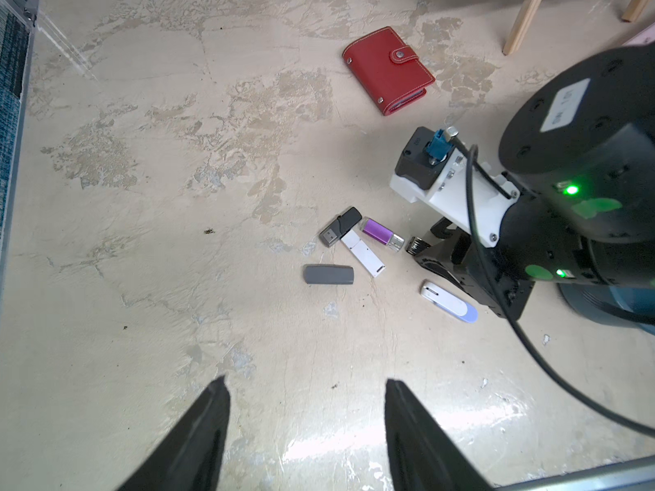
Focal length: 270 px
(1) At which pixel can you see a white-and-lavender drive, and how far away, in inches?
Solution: (448, 300), 12.0 inches
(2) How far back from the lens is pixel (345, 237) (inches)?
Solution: 12.6 inches
